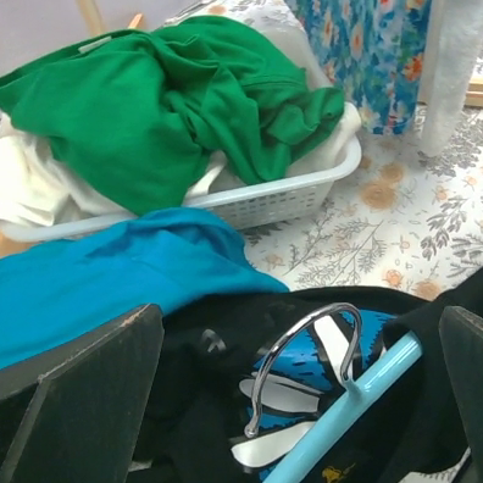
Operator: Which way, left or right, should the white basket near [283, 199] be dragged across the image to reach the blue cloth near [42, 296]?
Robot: Left
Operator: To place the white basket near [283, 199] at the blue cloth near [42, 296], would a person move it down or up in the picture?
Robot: Down
